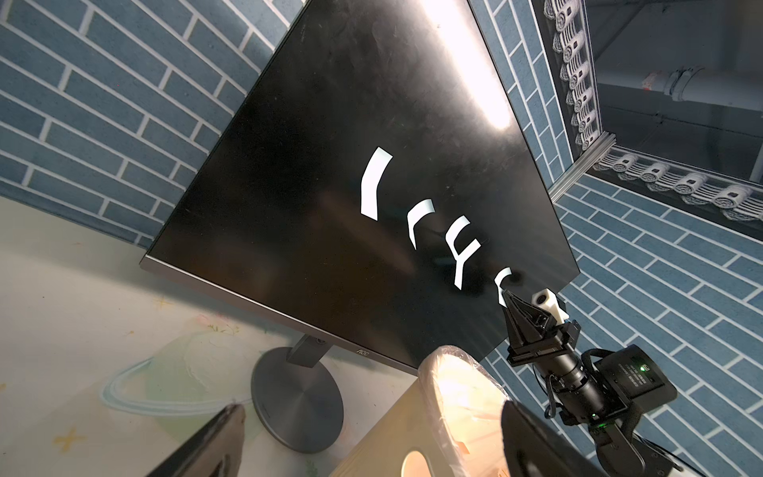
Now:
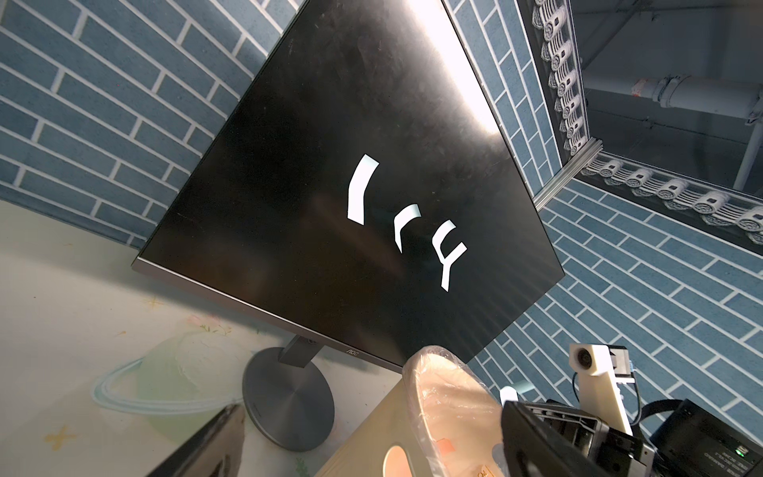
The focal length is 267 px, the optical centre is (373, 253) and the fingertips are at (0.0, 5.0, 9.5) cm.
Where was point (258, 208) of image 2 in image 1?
[268, 204]
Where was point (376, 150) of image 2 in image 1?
[390, 142]
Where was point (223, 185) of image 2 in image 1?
[230, 182]
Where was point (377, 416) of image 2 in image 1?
[391, 419]
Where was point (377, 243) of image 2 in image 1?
[389, 240]
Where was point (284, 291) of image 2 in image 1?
[293, 290]
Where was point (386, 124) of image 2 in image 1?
[401, 115]
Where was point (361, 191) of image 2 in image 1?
[374, 186]
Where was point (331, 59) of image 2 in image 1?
[344, 46]
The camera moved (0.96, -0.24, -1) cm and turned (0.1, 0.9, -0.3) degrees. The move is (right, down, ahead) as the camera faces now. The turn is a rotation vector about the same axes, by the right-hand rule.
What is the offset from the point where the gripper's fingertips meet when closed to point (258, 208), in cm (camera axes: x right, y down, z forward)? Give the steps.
In image 1: (268, 204)
Lens distortion: small
With the camera's turn undone = (268, 204) rotated by (-0.1, -0.9, 0.3) degrees = (263, 204)
Shift in x = 263 - 258 = 5 px, too small to triangulate
Estimated depth ≈ 27.0 cm
Right of the camera ≈ -11.6 cm
Down from the camera ≈ -4.4 cm
From the fingertips = (right, down, depth) - fingertips = (-11.6, -4.4, 27.0) - (0.0, 5.0, 9.5) = (-11.6, -9.4, 17.5) cm
Between the fingers? no
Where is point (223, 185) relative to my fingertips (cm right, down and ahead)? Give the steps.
In image 1: (230, 182)
Lens distortion: small
With the camera's turn undone = (230, 182) rotated by (-0.1, -0.9, 0.3) degrees = (225, 181)
Shift in y = 181 - 185 = -4 px, too small to triangulate
Estimated depth ≈ 24.8 cm
Right of the camera ≈ -14.0 cm
Down from the camera ≈ -6.0 cm
From the fingertips = (right, down, depth) - fingertips = (-14.0, -6.0, 24.8) - (0.0, 5.0, 9.5) = (-14.0, -11.0, 15.3) cm
Between the fingers? no
